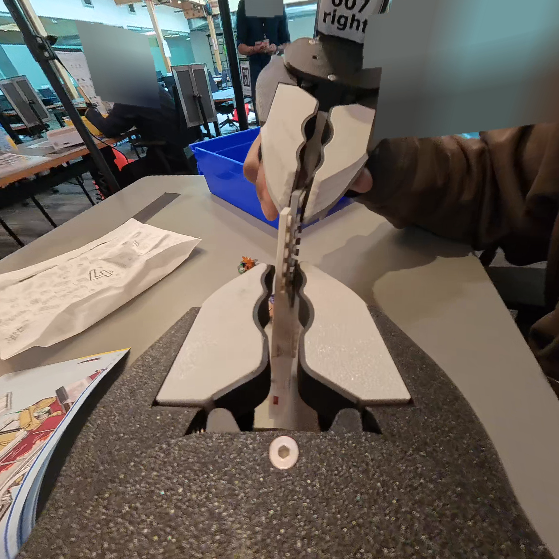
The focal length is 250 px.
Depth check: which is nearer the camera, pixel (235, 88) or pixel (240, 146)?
pixel (240, 146)
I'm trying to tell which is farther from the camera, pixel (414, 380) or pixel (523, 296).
pixel (523, 296)
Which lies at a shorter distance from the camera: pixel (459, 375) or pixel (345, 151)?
pixel (345, 151)
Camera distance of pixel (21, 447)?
6.5 inches
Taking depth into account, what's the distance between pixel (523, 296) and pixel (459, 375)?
10.2 inches
